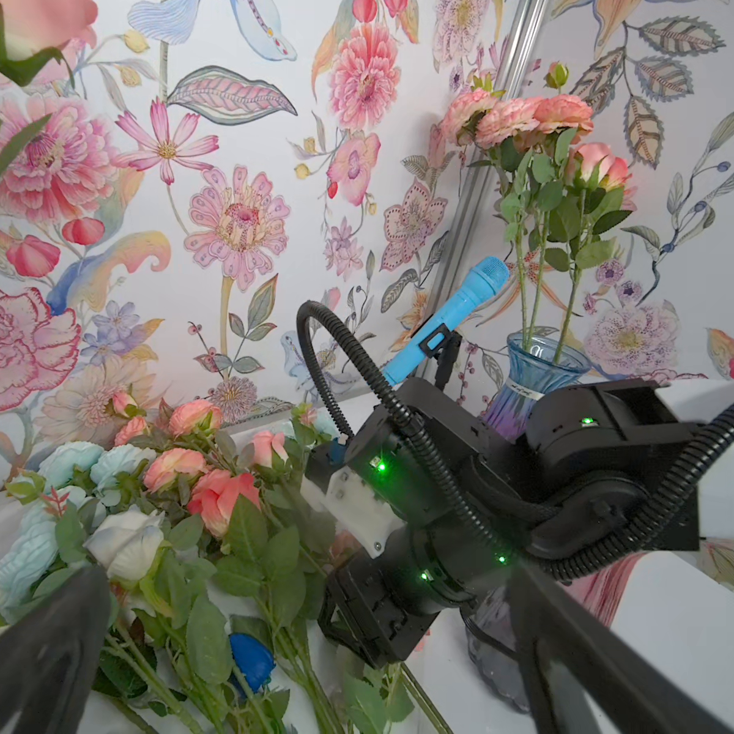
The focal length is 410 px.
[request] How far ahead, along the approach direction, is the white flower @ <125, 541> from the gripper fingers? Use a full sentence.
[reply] The forward distance from the fingertips along the tool axis to the white flower @ <125, 541> is 7 in.
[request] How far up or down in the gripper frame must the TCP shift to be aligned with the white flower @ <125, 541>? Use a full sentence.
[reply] The up/down move of the end effector in its own frame that lines it up with the white flower @ <125, 541> is 8 in down.
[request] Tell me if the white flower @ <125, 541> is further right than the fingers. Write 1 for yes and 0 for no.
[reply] 0
